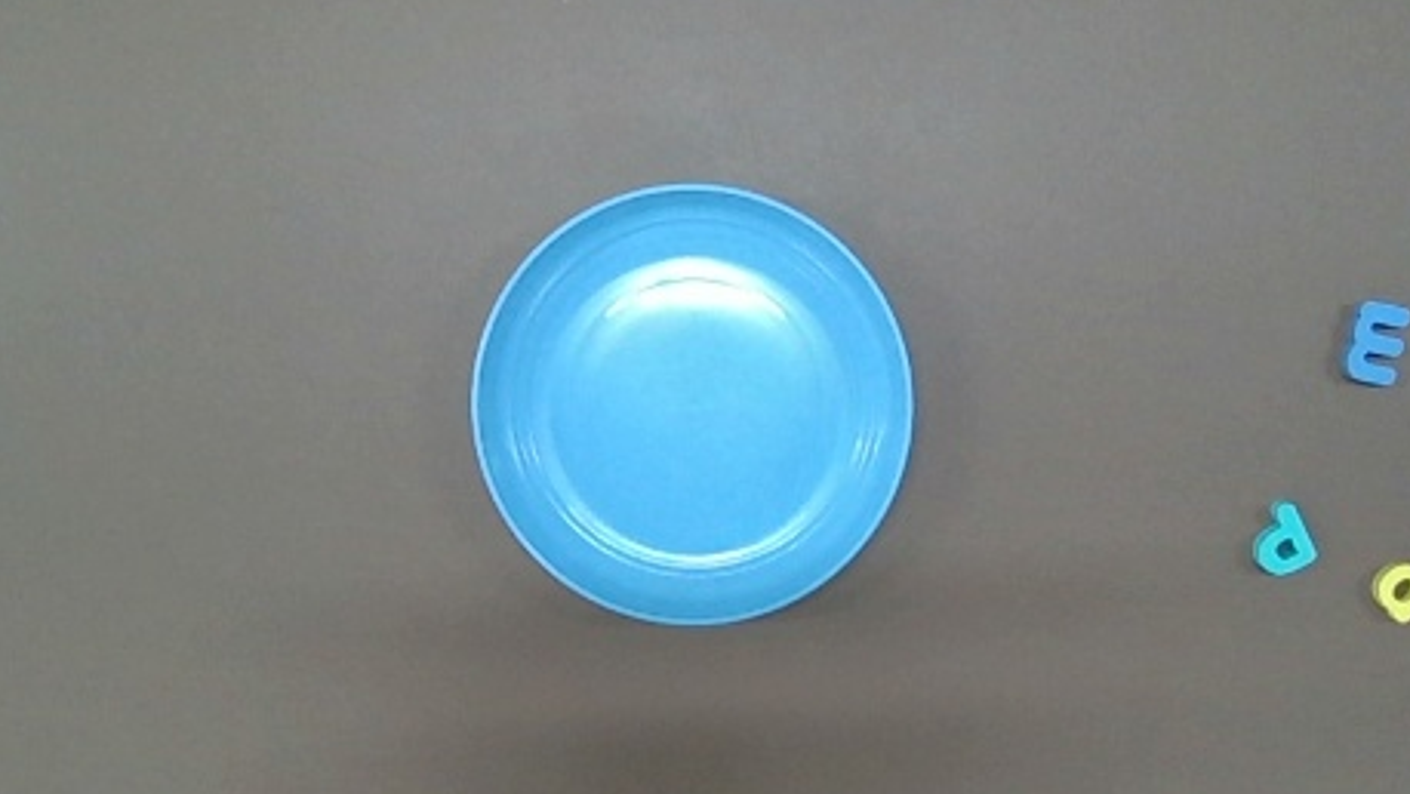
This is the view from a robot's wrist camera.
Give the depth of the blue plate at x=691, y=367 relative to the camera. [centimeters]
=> ~55 cm.
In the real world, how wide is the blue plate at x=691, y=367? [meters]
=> ~0.20 m.
